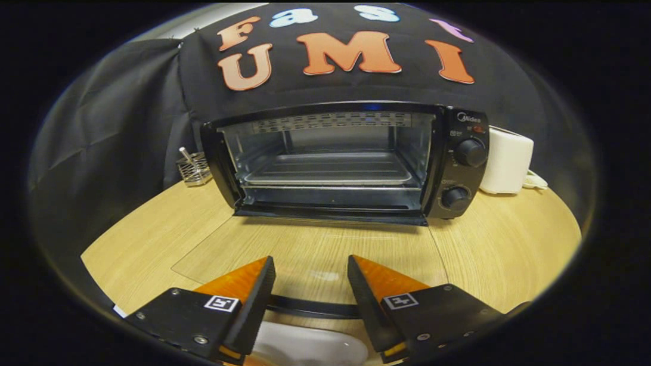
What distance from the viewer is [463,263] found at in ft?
0.558

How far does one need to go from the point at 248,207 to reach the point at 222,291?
0.223 metres

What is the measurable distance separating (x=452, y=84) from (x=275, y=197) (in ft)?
2.462

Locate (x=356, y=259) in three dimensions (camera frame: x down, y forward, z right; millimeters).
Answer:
(68, 138, 26)

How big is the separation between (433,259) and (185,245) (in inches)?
14.81

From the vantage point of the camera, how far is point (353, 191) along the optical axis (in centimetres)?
27.0

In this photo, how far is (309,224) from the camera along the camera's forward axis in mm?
282

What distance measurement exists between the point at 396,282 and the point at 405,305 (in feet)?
0.108

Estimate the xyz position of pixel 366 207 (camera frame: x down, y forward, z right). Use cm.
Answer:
(3.8, 25.4, 5.6)

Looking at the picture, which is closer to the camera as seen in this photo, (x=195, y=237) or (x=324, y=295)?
(x=324, y=295)

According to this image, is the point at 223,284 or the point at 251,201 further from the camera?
the point at 251,201

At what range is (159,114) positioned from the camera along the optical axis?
2.094 feet

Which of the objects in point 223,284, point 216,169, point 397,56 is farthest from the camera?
point 397,56

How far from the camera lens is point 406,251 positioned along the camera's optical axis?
0.211 m

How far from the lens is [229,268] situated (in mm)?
203

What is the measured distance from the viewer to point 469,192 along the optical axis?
184 millimetres

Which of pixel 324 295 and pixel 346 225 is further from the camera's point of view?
pixel 346 225

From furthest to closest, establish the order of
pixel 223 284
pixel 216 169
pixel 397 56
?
pixel 397 56 → pixel 216 169 → pixel 223 284

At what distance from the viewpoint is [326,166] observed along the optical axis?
0.330 metres

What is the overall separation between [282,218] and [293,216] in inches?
0.76

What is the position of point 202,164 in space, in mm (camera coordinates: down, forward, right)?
(-75, 534, -401)

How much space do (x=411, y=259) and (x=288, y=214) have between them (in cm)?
18.1

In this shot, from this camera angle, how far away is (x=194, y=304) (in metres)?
0.055
